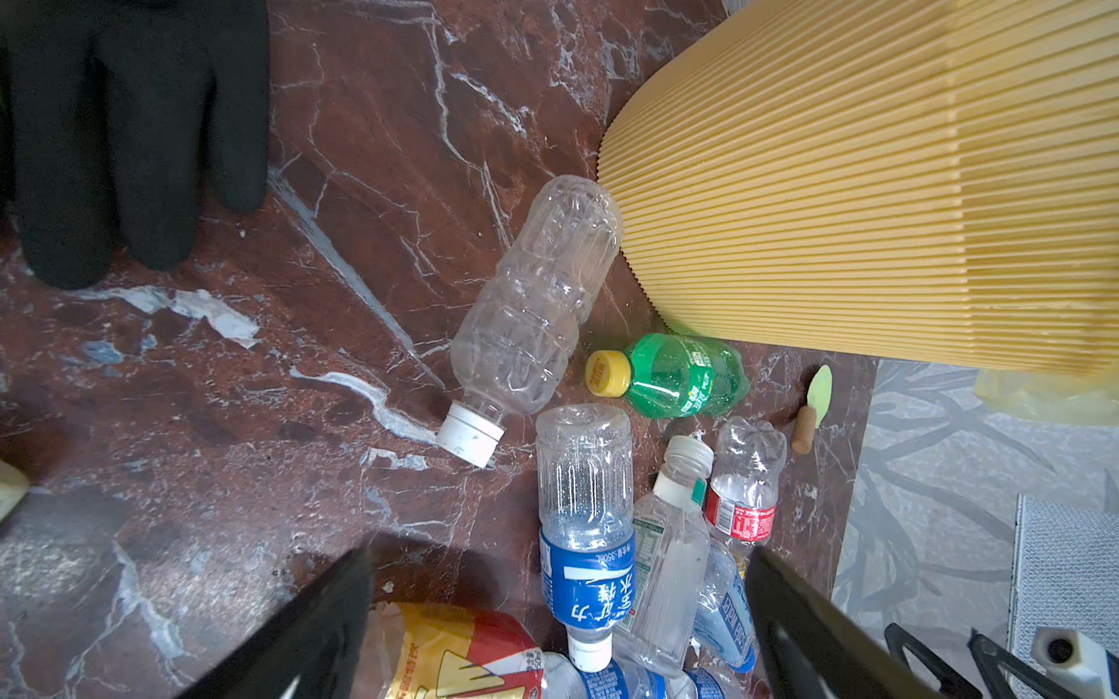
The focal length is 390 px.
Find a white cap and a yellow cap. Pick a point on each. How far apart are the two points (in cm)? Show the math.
White cap: at (468, 435), depth ≈ 19.8 cm
Yellow cap: at (608, 362), depth ≈ 26.3 cm
Gap in the image plane ≈ 8.5 cm
Depth gap = 26.3 - 19.8 = 6.5 cm
Total distance = √(gap in the image plane² + depth gap²) = √(8.5² + 6.5²) = 10.7 cm
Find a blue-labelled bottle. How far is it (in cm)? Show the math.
Location: (584, 442)
Edges: (540, 540), (633, 536)
Size in the image = √((633 - 540)² + (540 - 536)²) = 93 px
Actual size ≈ 6.0 cm
Distance = focal length × actual size / size in the image = 390 × 6.0 / 93 = 25.2 cm
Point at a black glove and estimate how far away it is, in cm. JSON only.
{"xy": [126, 74], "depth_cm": 14.0}
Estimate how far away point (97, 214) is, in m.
0.138
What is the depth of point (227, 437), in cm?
17.6
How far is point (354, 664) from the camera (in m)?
0.087
